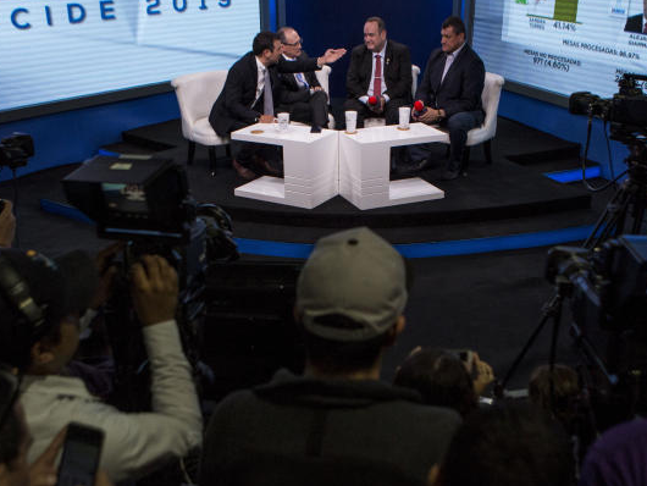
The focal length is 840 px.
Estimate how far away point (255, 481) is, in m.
1.149
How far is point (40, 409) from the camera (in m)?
1.249
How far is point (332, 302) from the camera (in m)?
1.266
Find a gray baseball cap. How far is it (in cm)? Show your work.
Pixel: (352, 287)
Edge pixels: (313, 333), (387, 243)
Apparent size = √((387 - 313)² + (333 - 243)²) = 117 px
True size ≈ 17.9 cm
Depth = focal length · true size / apparent size = 840 · 17.9 / 117 = 128.5 cm
